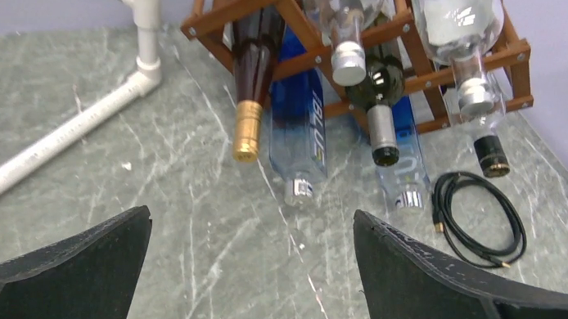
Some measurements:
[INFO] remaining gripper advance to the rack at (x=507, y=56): 30 centimetres.
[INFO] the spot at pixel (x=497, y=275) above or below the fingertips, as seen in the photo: Below.
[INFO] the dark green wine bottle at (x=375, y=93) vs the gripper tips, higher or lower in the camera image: Higher.
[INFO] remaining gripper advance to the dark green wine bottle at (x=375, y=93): 26 centimetres.
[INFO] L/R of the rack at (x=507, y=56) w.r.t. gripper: Right.
